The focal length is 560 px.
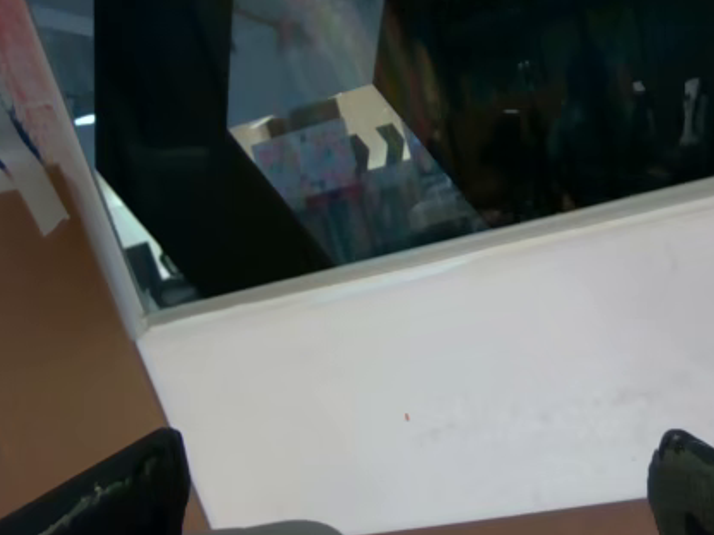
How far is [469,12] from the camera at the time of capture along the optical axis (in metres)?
0.65

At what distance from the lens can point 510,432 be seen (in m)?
0.71

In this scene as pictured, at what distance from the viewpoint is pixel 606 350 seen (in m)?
0.66

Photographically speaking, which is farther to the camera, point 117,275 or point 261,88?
point 117,275

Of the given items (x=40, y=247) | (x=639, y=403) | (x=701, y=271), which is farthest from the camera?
(x=40, y=247)

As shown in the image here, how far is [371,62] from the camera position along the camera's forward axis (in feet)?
2.27

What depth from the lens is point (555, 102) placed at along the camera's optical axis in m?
0.65

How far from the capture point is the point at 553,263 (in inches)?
25.58

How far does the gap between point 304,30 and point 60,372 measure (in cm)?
50.9

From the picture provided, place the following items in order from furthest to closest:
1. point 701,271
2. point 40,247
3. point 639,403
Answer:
point 40,247, point 639,403, point 701,271

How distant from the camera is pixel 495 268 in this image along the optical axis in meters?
0.67

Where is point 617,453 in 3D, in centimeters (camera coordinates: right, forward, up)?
(33.3, 68.3, -23.9)

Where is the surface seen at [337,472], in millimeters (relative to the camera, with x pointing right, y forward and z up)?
(-26, 799, -291)

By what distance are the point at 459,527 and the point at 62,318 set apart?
57.8 cm

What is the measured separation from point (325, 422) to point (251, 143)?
0.40 metres

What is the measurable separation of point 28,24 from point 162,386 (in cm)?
52.3

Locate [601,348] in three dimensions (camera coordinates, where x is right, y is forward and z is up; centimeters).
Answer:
(30.0, 65.8, -10.0)

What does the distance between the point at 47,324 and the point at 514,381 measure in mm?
569

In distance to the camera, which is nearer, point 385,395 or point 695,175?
point 695,175

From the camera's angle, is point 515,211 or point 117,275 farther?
point 117,275

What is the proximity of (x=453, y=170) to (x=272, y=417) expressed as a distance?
16.82 inches

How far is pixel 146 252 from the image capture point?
2.772ft

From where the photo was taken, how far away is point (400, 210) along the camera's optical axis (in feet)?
2.39
